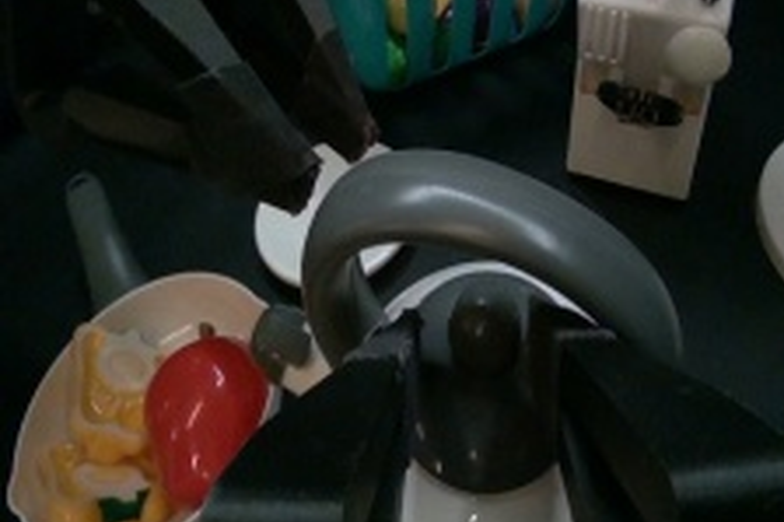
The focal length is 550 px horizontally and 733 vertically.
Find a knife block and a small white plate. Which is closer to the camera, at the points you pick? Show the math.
Knife block: pixel (649, 64), depth ≈ 28.0 cm
Small white plate: pixel (281, 236), depth ≈ 34.6 cm
Compare the depths: 28.0 < 34.6
Answer: knife block
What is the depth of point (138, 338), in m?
0.297
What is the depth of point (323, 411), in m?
0.092
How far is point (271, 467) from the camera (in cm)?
7.8
